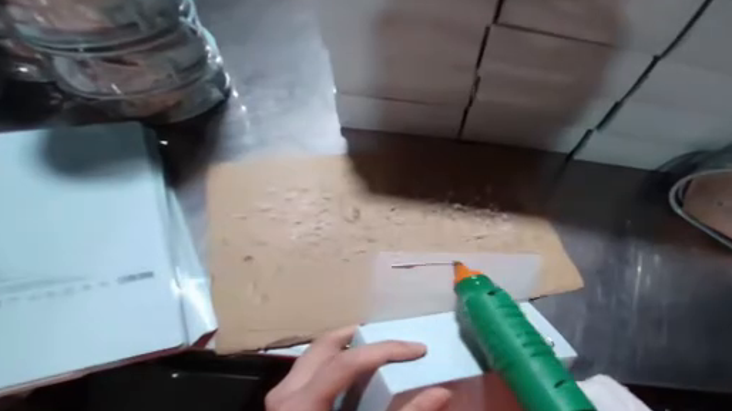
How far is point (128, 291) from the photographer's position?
39.8cm

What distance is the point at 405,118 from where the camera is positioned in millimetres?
510

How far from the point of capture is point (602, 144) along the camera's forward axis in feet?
1.549

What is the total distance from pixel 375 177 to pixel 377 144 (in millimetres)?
62

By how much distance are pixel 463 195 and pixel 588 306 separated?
0.200m

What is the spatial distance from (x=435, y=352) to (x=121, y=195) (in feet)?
1.136

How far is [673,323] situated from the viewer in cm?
38.2

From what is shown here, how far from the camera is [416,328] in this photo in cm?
27.8

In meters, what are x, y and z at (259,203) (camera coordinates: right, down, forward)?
(-0.099, -0.002, 0.488)

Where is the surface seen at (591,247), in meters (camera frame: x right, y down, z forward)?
(0.237, 0.058, 0.436)

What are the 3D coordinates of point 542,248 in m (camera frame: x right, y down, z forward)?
(0.180, 0.057, 0.433)

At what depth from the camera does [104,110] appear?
0.566 meters

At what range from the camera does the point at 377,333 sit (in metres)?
0.278

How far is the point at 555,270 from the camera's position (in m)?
0.415

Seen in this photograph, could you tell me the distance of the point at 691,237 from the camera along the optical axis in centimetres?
44.9
